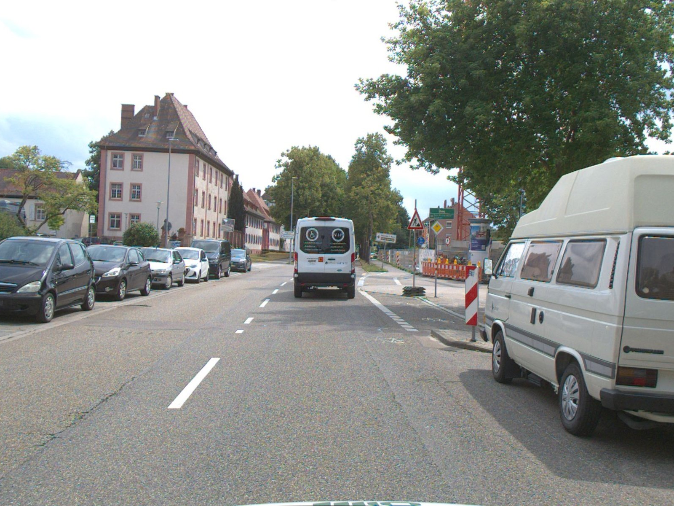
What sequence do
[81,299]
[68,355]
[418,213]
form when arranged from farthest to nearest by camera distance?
[418,213]
[81,299]
[68,355]

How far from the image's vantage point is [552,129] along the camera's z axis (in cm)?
1837

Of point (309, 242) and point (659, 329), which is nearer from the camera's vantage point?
point (659, 329)

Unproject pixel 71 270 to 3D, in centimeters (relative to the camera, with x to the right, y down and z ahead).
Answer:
(-558, 35, 1425)

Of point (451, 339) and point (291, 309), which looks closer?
point (451, 339)

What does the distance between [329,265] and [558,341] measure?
47.3ft

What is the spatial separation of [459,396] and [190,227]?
7291cm

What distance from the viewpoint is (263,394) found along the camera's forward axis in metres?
7.43

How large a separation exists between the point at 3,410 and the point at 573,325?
542 centimetres

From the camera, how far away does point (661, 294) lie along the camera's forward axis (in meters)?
5.57

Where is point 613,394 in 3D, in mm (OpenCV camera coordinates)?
(2212, 1078, 5466)

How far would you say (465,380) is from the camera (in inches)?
335

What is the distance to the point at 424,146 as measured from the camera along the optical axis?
1933 centimetres

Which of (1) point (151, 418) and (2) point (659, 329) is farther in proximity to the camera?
(1) point (151, 418)

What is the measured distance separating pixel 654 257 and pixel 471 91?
14328 millimetres

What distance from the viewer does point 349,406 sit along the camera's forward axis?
683cm

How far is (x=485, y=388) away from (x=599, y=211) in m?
2.54

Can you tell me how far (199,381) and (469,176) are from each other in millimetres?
13632

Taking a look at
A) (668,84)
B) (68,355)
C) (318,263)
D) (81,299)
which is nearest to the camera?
(68,355)

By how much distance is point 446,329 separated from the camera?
530 inches

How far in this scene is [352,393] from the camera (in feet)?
24.4

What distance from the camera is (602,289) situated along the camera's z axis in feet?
19.6

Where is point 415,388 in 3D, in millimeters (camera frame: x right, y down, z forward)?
(908, 1479, 7847)
